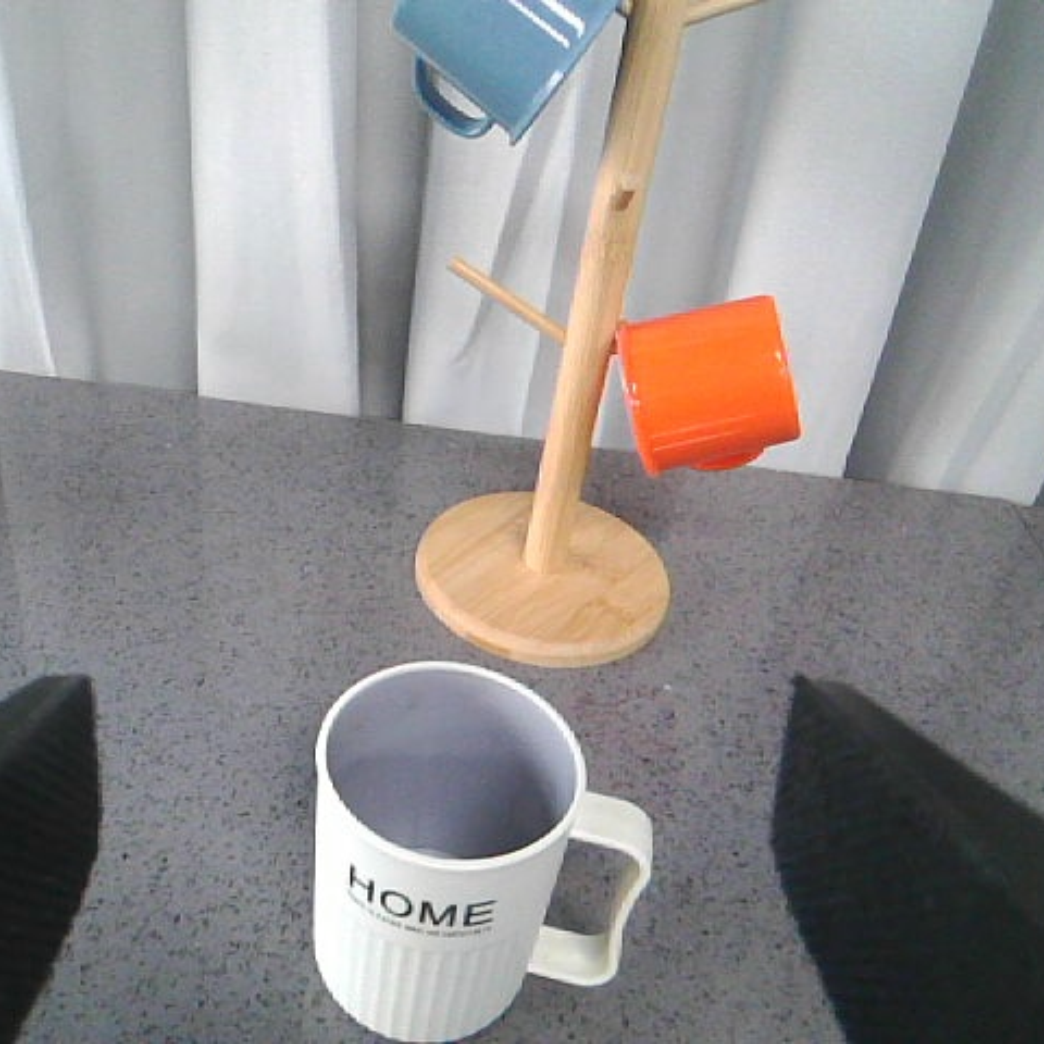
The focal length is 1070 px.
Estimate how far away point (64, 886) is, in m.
0.107
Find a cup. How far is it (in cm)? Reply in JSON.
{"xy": [453, 799], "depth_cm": 39.2}
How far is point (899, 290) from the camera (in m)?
0.593
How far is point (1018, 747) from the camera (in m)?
0.499
